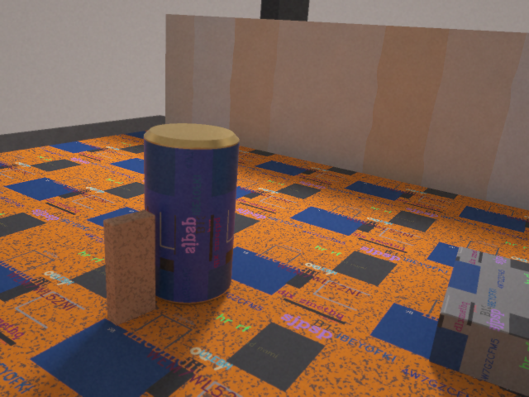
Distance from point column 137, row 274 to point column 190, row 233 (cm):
4.3
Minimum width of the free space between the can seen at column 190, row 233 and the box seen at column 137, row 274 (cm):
0.6
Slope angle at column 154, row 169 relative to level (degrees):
90
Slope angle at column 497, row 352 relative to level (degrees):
90
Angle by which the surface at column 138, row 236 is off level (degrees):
90
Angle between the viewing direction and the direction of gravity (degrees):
71
